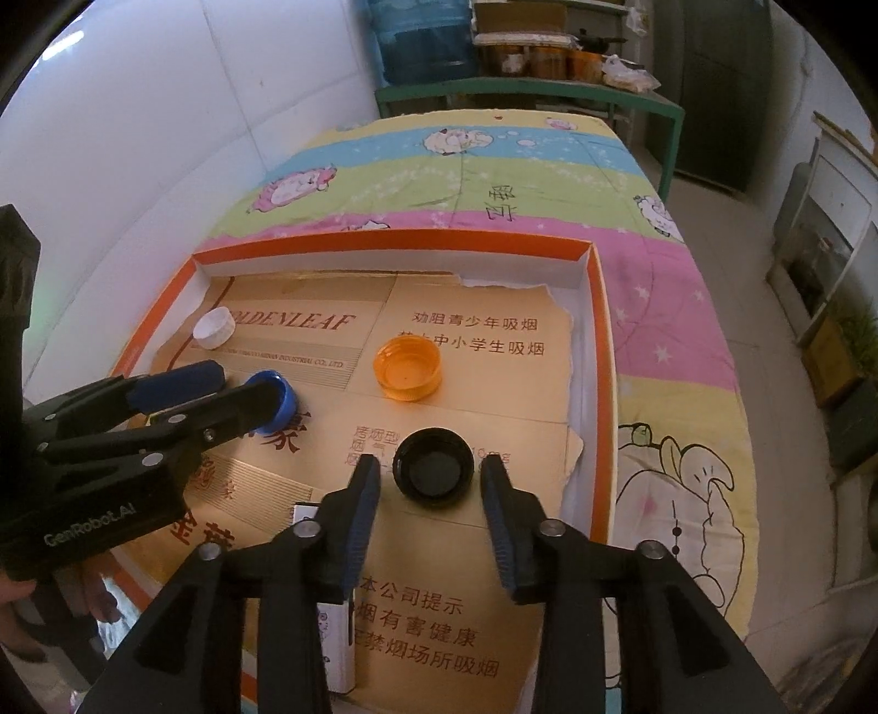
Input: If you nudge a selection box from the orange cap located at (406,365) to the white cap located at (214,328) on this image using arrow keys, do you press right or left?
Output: left
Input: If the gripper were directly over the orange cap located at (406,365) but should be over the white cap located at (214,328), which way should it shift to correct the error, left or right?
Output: left
